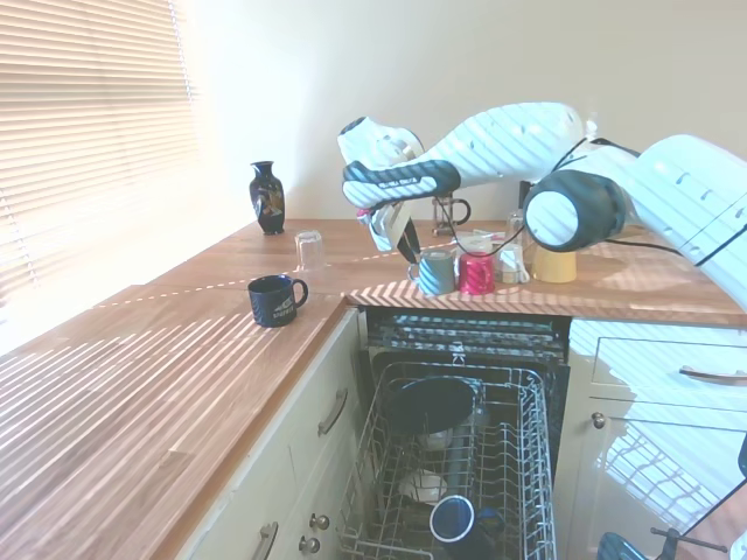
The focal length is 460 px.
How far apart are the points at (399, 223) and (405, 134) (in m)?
0.214
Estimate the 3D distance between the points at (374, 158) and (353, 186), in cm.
6.4
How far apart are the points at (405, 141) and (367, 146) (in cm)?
8.6
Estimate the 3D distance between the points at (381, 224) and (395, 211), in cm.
7.3
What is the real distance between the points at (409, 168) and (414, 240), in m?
0.372
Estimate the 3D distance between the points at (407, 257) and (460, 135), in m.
0.435
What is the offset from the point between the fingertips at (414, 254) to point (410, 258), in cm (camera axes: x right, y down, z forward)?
-1.3, 0.9, -1.8
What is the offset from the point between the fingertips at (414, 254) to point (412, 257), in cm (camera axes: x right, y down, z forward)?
-0.8, 0.7, -2.4
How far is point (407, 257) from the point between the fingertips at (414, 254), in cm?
2.7
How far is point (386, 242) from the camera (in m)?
0.974
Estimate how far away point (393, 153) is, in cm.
84.5
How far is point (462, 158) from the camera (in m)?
0.690
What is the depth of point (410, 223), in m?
1.080
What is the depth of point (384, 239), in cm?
97.2
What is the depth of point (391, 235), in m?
0.986
